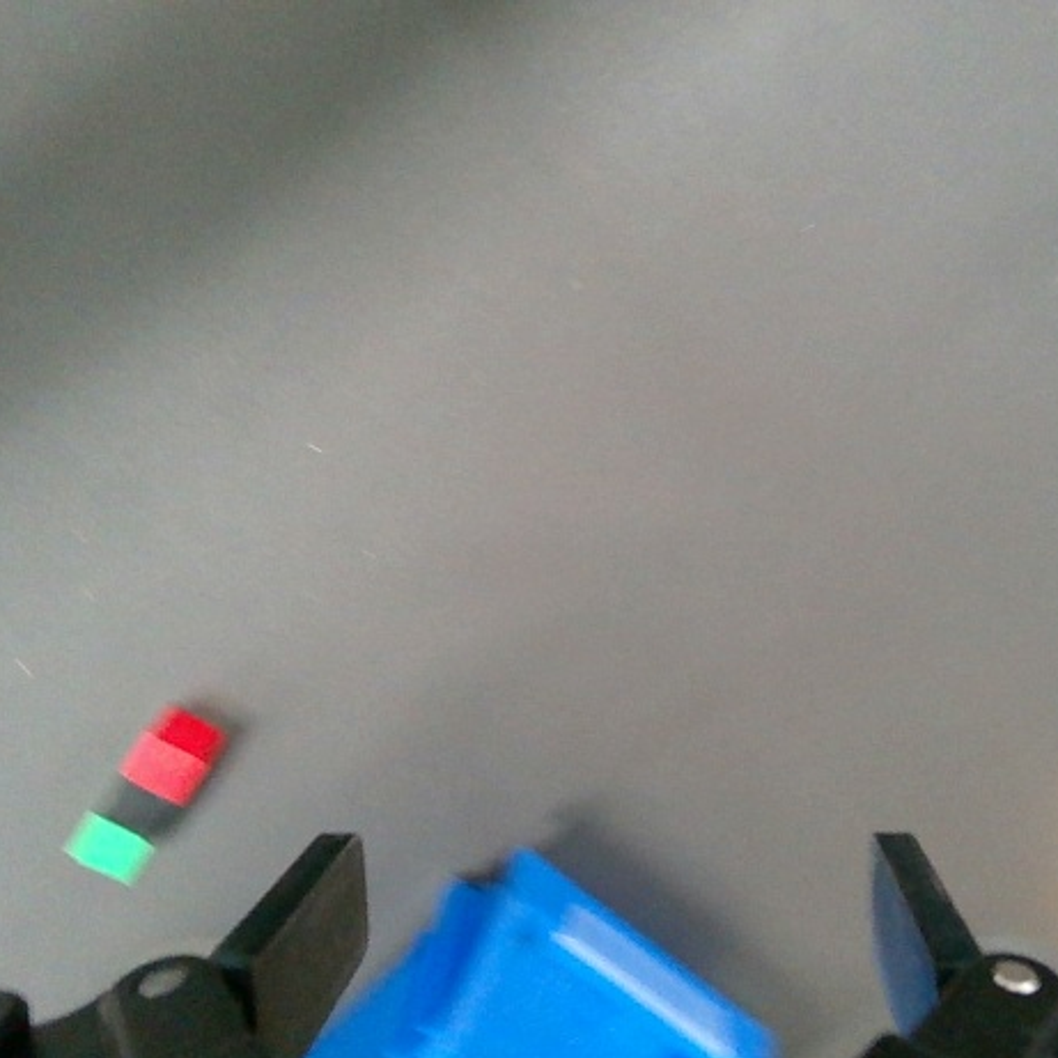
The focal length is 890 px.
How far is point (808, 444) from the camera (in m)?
0.546
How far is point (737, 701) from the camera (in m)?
0.597
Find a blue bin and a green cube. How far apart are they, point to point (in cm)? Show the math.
Blue bin: at (531, 997), depth: about 62.5 cm
Green cube: at (104, 848), depth: about 57.7 cm
Gap in the image plane: about 29.9 cm
Depth gap = 62.5 - 57.7 = 4.8 cm
Straight-line distance = sqrt(gap in the image plane^2 + depth gap^2) = sqrt(29.9^2 + 4.8^2) = 30.3 cm
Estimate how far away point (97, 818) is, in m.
0.572
